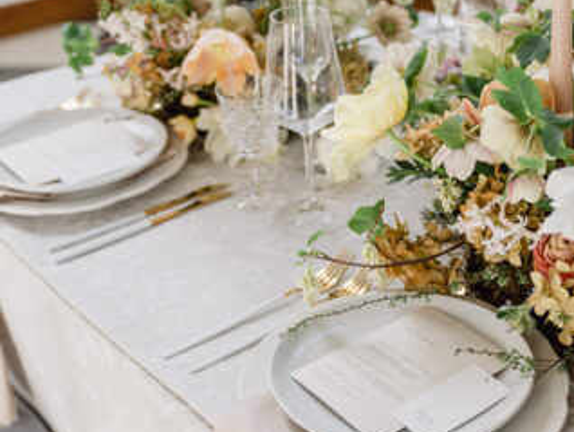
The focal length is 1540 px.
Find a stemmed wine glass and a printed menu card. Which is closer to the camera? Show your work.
Stemmed wine glass: pixel (305, 87), depth ≈ 154.2 cm
Printed menu card: pixel (408, 376), depth ≈ 130.1 cm
Comparison: 130.1 < 154.2
Closer to the camera: printed menu card
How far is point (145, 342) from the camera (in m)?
1.425
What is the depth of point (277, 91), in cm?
155.4
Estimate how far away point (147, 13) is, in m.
1.811
